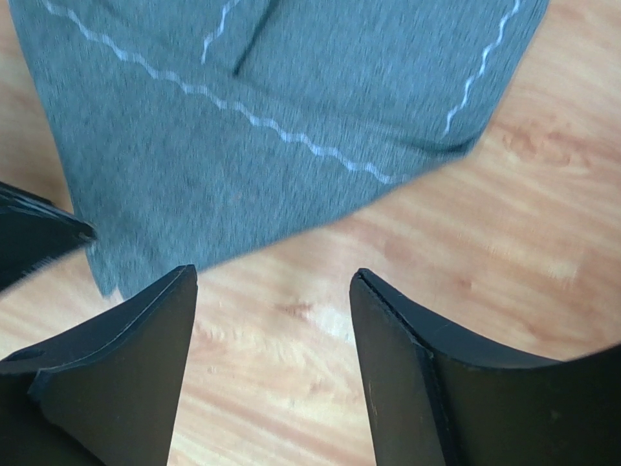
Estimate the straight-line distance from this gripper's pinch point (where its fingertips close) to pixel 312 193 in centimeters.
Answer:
12.9

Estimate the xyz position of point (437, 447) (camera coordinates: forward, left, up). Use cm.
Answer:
(7.2, -2.1, -3.6)

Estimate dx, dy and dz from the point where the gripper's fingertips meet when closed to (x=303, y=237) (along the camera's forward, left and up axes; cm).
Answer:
(12.3, -0.9, 1.3)

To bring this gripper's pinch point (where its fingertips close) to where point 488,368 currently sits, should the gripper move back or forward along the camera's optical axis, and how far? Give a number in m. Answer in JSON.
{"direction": "back", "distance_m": 0.089}

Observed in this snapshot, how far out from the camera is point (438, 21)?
0.909ft

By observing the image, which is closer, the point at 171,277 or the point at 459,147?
the point at 171,277

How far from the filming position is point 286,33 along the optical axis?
0.269m

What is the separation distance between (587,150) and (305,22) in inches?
8.05

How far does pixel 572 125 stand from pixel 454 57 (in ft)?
0.298

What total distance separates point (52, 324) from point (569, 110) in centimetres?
36.8

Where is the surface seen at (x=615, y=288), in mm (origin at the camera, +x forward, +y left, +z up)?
(293, -201, -37)

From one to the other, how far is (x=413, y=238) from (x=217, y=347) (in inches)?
5.76

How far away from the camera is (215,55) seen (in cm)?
26.4

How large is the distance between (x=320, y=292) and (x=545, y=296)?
0.489 feet

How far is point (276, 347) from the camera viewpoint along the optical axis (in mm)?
271

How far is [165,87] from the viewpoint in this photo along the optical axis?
26.1 centimetres

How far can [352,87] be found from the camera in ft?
0.894

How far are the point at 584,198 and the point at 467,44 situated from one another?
12.7 cm

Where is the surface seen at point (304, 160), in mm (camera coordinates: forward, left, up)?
(270, 5, 47)

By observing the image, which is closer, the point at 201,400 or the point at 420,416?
the point at 420,416

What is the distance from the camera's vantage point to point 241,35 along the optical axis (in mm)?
266

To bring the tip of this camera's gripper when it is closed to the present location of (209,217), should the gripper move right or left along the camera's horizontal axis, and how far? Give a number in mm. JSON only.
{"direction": "left", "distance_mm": 51}

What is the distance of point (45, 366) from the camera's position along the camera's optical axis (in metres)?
0.063

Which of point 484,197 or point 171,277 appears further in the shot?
point 484,197

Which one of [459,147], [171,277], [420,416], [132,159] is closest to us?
[420,416]

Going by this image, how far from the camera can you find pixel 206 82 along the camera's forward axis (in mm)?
264

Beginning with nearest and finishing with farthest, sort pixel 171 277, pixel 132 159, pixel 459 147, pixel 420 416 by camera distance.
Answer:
pixel 420 416
pixel 171 277
pixel 132 159
pixel 459 147
